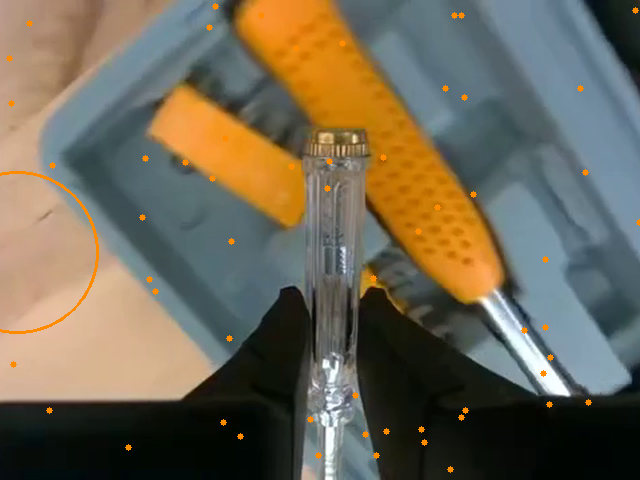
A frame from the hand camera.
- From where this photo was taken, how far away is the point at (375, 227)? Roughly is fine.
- About 13 cm
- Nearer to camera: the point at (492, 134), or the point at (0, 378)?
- The point at (492, 134)
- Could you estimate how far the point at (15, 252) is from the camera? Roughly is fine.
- About 14 cm
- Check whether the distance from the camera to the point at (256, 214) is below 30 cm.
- Yes
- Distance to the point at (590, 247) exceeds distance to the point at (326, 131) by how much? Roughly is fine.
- About 3 cm
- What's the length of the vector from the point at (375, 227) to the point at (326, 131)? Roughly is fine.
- About 4 cm
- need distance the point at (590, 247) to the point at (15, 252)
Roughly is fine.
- About 18 cm
